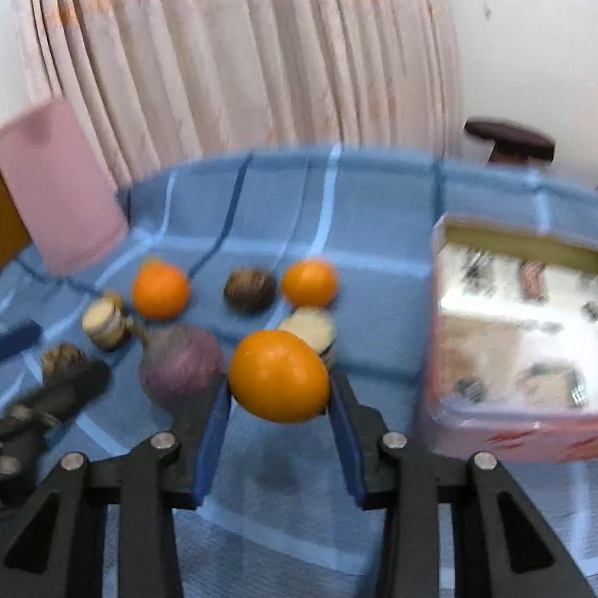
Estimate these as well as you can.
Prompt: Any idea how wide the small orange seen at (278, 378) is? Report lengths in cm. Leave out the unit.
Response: 3.8

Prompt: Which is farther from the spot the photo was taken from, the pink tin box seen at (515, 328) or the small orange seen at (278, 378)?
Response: pink tin box

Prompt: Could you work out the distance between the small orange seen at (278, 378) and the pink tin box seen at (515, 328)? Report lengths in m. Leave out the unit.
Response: 0.167

